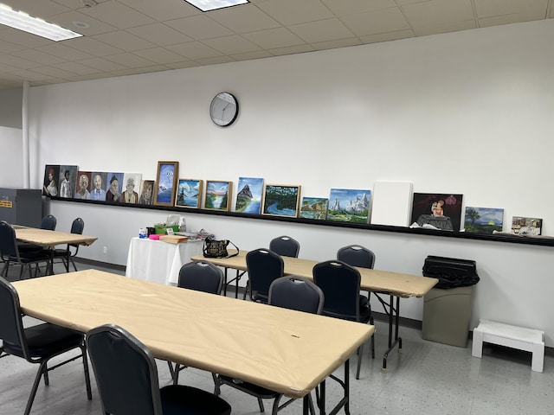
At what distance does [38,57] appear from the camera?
6242mm

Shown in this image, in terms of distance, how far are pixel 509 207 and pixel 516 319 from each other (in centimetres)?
112

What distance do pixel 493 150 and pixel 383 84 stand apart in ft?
4.70

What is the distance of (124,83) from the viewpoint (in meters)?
7.07

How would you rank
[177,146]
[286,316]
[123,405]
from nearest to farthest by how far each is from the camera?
[123,405]
[286,316]
[177,146]

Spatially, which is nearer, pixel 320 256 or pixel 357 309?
pixel 357 309

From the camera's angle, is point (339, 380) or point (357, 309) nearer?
point (339, 380)

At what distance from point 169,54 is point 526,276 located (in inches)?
203

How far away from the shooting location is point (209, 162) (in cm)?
616

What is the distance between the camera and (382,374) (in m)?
3.39

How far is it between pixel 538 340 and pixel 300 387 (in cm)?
316

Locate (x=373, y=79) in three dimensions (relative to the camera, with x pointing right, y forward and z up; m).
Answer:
(1.15, 4.91, 1.52)

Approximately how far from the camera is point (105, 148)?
734 centimetres

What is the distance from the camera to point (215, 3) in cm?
407

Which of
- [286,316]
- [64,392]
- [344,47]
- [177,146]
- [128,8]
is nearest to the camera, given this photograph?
[286,316]

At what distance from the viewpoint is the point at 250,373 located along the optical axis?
5.30ft

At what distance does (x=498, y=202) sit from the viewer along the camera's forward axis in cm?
426

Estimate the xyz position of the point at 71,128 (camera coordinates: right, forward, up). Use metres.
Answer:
(-3.90, 7.80, 1.50)

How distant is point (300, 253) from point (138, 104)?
12.7ft

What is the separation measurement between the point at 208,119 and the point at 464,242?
12.8 ft

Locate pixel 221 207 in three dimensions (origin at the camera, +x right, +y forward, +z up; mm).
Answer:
(-807, 5938, -6)

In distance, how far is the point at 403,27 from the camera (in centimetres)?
436

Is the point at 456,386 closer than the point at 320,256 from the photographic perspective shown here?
Yes
